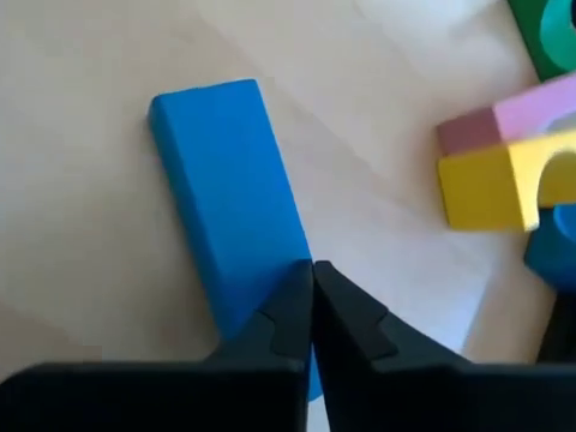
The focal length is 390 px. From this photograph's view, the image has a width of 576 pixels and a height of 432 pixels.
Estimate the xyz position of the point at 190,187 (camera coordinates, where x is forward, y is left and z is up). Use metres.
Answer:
(0.090, 0.023, 0.007)

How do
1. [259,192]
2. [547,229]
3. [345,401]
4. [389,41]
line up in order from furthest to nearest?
[547,229]
[389,41]
[259,192]
[345,401]

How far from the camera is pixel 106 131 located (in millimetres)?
87

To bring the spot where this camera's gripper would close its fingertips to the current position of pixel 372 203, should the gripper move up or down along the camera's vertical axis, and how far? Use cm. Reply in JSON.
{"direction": "up", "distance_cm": 2.2}

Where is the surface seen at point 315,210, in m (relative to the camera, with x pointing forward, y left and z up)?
(0.112, -0.008, 0.002)

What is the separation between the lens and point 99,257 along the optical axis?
0.086 meters

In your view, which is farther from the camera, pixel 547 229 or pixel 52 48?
pixel 547 229

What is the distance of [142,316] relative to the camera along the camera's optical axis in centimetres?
9.1

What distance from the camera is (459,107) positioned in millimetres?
138

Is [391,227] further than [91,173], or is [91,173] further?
[391,227]

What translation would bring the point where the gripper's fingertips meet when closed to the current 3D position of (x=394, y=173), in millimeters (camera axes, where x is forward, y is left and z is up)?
(15, -27, 32)

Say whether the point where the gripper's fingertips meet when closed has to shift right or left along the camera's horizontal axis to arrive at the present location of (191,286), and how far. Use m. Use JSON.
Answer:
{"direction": "left", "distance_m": 0.031}

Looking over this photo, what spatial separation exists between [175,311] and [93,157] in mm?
41

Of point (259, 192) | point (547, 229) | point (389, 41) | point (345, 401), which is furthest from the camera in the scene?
point (547, 229)

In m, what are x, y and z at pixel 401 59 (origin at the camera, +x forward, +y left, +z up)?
(0.125, -0.036, 0.050)

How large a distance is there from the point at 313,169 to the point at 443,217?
53 millimetres

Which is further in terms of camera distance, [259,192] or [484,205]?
[484,205]

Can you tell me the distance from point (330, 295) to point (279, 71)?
6.3 centimetres

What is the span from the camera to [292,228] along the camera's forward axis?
0.101 m

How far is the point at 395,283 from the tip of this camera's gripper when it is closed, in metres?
0.032

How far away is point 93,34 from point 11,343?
0.229 feet

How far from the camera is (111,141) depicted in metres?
0.087

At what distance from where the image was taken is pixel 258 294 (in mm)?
96

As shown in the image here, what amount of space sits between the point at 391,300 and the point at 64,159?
0.328 ft

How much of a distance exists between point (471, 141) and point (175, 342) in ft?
0.370

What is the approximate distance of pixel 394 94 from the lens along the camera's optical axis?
12.4cm

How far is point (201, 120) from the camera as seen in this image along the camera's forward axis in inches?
3.60
